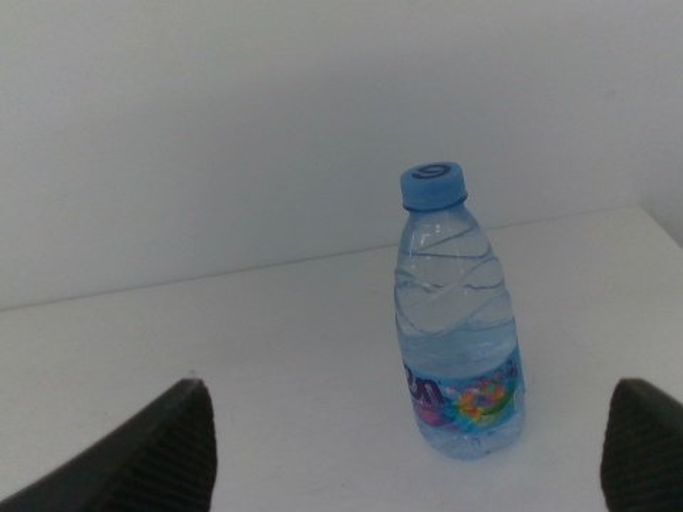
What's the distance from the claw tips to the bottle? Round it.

21 centimetres.

